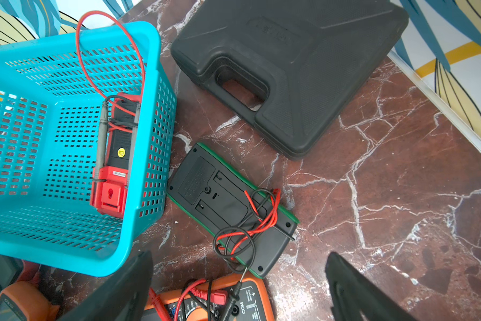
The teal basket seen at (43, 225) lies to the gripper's left.
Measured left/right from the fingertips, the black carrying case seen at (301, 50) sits 7.4 centimeters right.
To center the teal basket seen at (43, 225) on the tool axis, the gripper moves 27.1 centimeters left and 10.4 centimeters down.
